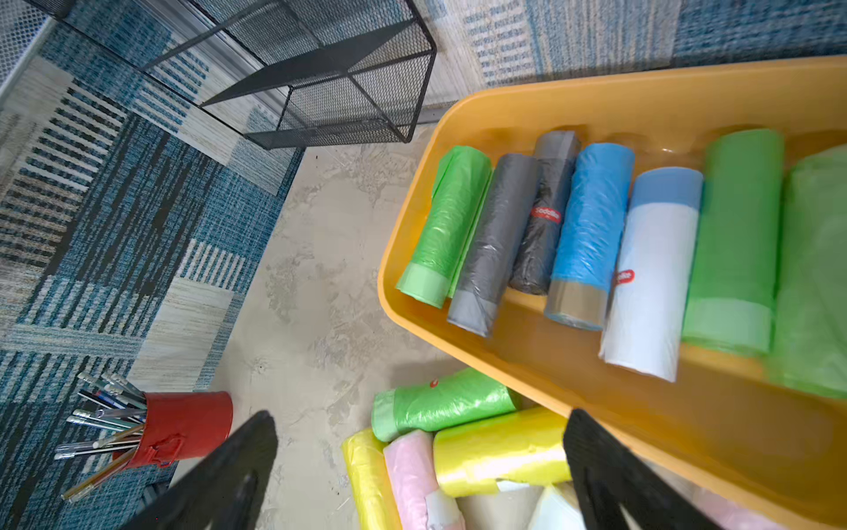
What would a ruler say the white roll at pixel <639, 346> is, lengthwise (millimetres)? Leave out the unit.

146

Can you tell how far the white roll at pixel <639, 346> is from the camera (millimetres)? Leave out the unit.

208

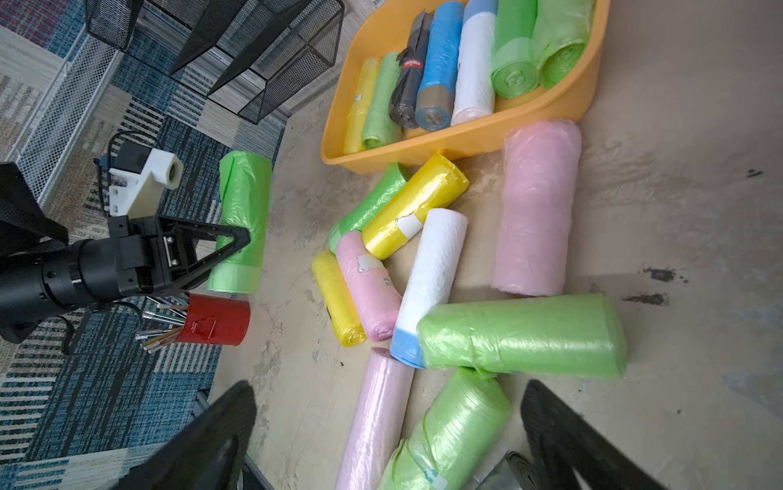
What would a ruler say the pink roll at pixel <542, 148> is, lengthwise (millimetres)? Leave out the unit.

131

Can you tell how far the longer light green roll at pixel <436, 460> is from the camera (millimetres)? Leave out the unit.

209

